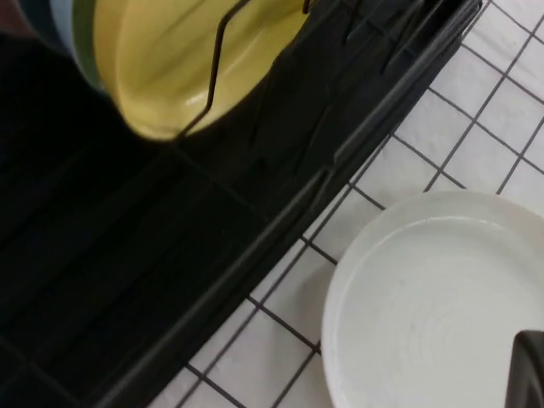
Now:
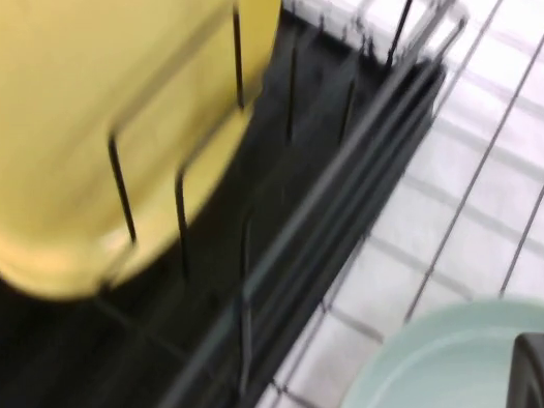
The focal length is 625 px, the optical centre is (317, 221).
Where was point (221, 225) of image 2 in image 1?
[274, 106]
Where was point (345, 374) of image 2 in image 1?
[363, 241]
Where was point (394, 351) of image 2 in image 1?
[404, 229]
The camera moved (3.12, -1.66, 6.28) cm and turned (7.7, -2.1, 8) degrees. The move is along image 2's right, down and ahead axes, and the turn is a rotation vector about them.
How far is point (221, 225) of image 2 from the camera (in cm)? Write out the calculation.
Match in image 1: (274, 106)
Lens distortion: small
With the camera's turn undone = (274, 106) rotated by (-7.7, 2.1, -8) degrees = (288, 197)
Shift in x = 288 - 221 = 67 px
Pixels from centre = 288 - 317 = -29 px
Depth = (focal length · move right - pixels from centre · move ahead) / shift = (625 · 3.12 - (-29) · 6.28) / 67 = (1950 - (-182.12)) / 67 = 2132.12 / 67 = 31.8 cm
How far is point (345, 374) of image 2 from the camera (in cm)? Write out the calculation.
Match in image 1: (363, 241)
Lens distortion: small
With the camera's turn undone = (363, 241) rotated by (-7.7, 2.1, -8) degrees = (395, 318)
Shift in y = 318 - 374 = -56 px
Pixels from centre = 318 - 221 = 97 px
Depth = (focal length · move down - pixels from centre · move ahead) / shift = (625 · (-1.66) - 97 · 6.28) / (-56) = (-1037.5 - 609.16) / (-56) = -1646.66 / (-56) = 29.4 cm
